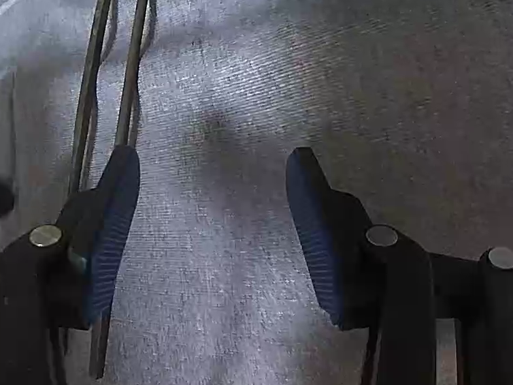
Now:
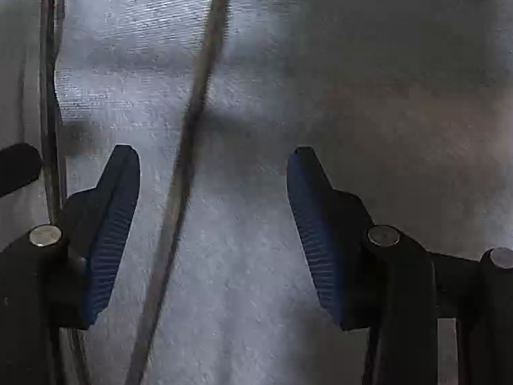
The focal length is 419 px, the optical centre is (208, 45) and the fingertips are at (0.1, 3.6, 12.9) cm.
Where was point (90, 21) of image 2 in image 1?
[63, 39]
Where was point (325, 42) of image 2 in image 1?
[229, 15]
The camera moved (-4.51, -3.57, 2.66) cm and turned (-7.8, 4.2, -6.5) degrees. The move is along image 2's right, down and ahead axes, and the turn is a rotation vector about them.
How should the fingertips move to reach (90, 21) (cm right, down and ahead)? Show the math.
Match in image 1: (63, 39)
Lens distortion: too large to triangulate
Estimated depth: about 21.3 cm
Right of the camera: about -6.2 cm
Down from the camera: about -1.3 cm
Offset = (right, down, depth) - fingertips = (-6.2, -1.3, 21.3) - (0.1, 3.6, 12.9) = (-6.3, -4.9, 8.4) cm
Between the fingers? no
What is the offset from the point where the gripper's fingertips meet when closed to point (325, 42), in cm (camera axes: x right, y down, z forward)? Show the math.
Match in image 1: (229, 15)
Lens distortion: small
Without the rotation = (229, 15) rotated by (7.8, -4.2, 6.5) degrees = (205, -42)
Disparity in x = 205 - 325 = -120 px
Pixels from centre = 205 - 208 = -3 px
Depth = (focal length * move right - pixels from centre * move ahead) / disparity = (419 * (-4.51) - (-3) * 2.66) / (-120) = (-1889.69 - (-7.98)) / (-120) = -1881.71 / (-120) = 15.7 cm
Right of the camera = (x - centre x) * depth / focal length = (325 - 208) * 15.7 / 419 = 4.4 cm
Down from the camera = (y - centre y) * depth / focal length = (42 - 45) * 15.7 / 419 = -0.1 cm
Offset = (right, down, depth) - fingertips = (4.4, -0.1, 15.7) - (0.1, 3.6, 12.9) = (4.3, -3.7, 2.8) cm
Between the fingers? no
